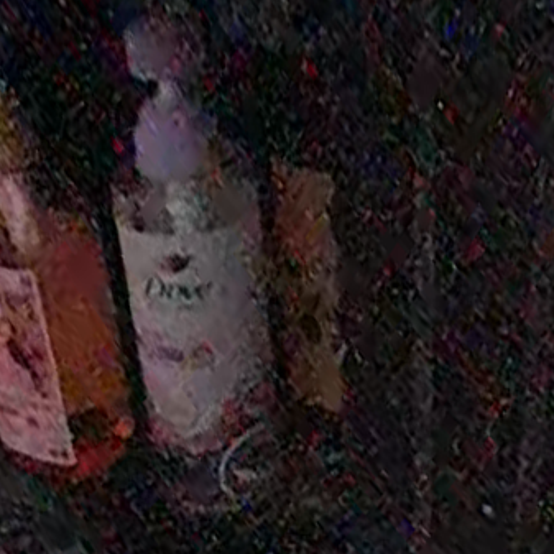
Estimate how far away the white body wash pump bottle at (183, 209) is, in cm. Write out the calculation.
Opposite edges: (163, 18), (206, 451)
True size ≈ 19.1 cm
Apparent size = √((206 - 163)² + (451 - 18)²) = 435 px
Focal length ≈ 1200 px
Distance = focal length · true size / apparent size = 1200 · 19.1 / 435 = 52.7 cm
